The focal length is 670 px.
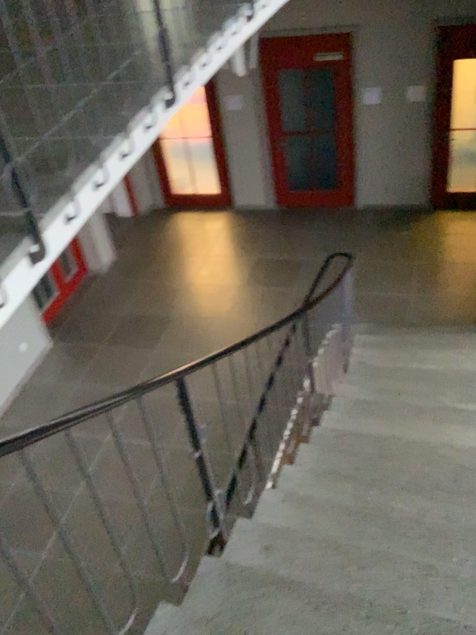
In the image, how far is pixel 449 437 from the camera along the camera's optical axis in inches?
155

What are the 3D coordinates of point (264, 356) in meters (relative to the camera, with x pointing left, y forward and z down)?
(-0.12, 2.93, 0.17)

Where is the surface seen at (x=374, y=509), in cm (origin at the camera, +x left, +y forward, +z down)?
(-60, 296, 85)

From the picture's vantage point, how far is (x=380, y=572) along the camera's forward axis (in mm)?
2447

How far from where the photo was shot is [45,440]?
152cm

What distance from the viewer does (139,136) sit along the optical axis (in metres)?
3.23

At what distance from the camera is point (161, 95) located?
3557 millimetres

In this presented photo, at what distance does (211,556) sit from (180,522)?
315 millimetres

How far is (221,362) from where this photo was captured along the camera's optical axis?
2.44 m

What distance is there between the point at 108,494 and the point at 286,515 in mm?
1237

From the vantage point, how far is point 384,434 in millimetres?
3898

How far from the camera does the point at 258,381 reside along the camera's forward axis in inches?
113

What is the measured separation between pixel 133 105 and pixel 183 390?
1.72 m

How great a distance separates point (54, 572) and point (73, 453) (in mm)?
290

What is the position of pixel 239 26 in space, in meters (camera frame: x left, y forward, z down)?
(-0.01, 4.41, -1.89)

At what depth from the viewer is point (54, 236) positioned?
2.53m

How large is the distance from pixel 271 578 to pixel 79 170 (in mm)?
1774
